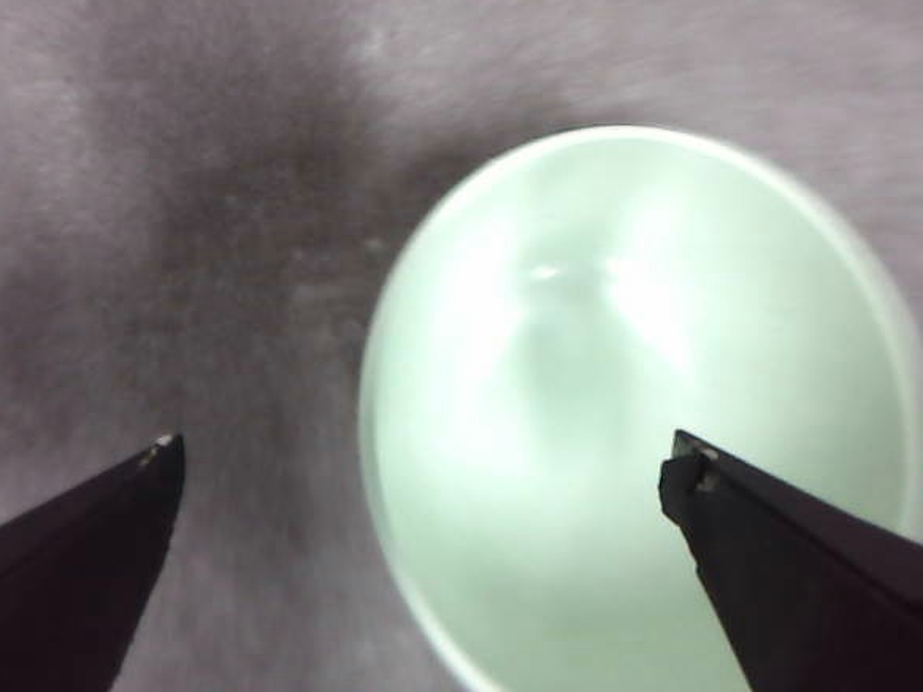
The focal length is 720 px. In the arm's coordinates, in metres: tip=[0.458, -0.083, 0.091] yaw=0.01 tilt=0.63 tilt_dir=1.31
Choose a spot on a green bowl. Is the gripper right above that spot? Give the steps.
Green bowl: at (625, 286)
Where the gripper would land: (402, 464)
Offset right in the image ≈ 0.071 m
Offset up in the image ≈ 0.052 m
Image right, in the arm's axes = (cos(yaw), sin(yaw)) = (cos(0.01), sin(0.01)) = (1.000, 0.010)
Image up, in the arm's axes = (-sin(yaw), cos(yaw)) = (-0.010, 1.000)
Move = offset right × image right + offset up × image up = 0.071 × (1.000, 0.010) + 0.052 × (-0.010, 1.000) = (0.070, 0.053) m
Target = tip + move = (0.458, -0.083) + (0.070, 0.053) = (0.528, -0.030) m
Length of the move = √(0.070² + 0.053²) = 0.088 m
Lined up (within 0.02 m)? 0.088 ≥ 0.02, so no
